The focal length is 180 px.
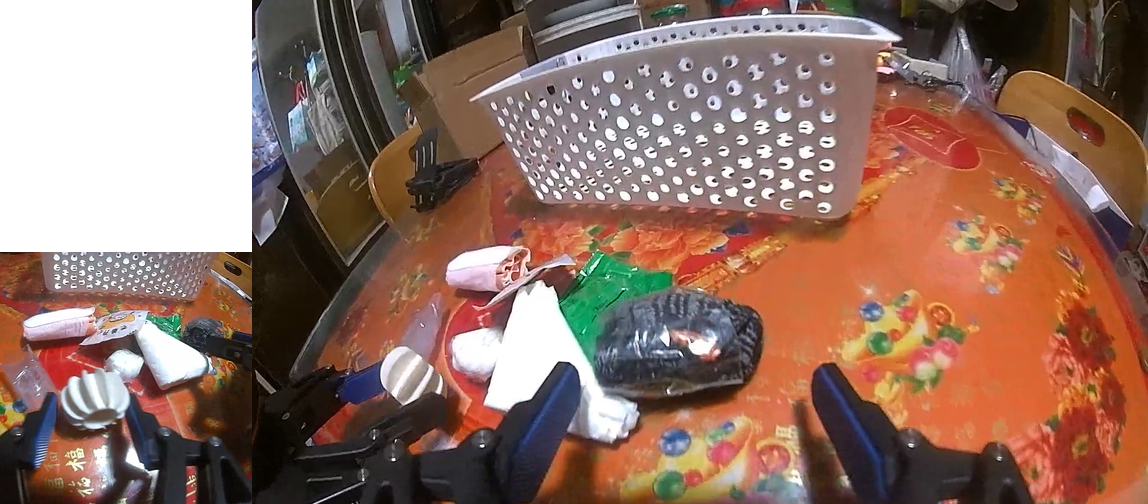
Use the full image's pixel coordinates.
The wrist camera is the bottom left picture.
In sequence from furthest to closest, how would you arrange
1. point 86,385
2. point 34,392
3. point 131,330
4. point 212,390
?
point 212,390 → point 131,330 → point 34,392 → point 86,385

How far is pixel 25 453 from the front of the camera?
0.210 feet

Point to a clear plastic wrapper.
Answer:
[26, 376]

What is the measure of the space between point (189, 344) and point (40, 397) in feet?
0.52

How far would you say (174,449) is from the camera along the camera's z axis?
2.91 inches

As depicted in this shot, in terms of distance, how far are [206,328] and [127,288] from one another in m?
0.14

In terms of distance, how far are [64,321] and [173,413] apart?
135 millimetres

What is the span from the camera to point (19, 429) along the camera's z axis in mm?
74

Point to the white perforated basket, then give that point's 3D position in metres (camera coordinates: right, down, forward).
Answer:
(124,259), at (0.004, -0.154, 0.196)

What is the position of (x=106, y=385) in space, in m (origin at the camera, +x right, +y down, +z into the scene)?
(-0.011, 0.005, 0.104)

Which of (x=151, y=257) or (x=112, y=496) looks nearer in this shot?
(x=112, y=496)

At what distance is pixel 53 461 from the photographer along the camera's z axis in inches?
4.29

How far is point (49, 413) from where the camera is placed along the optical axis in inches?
3.86

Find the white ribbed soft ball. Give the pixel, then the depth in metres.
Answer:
(95, 401), 0.098 metres

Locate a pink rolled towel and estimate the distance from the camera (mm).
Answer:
[61, 328], 158 mm

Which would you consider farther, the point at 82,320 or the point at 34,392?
the point at 82,320

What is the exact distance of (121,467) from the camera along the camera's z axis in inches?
4.68

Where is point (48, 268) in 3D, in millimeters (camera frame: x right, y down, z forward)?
(-100, -145, 186)

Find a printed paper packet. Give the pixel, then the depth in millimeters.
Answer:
(115, 328), 164 millimeters

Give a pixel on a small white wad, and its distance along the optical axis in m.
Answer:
(124, 365), 0.140 m

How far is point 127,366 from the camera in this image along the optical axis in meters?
0.14

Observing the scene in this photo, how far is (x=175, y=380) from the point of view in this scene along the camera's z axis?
0.15 metres

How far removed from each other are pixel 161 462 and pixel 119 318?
5.74 inches
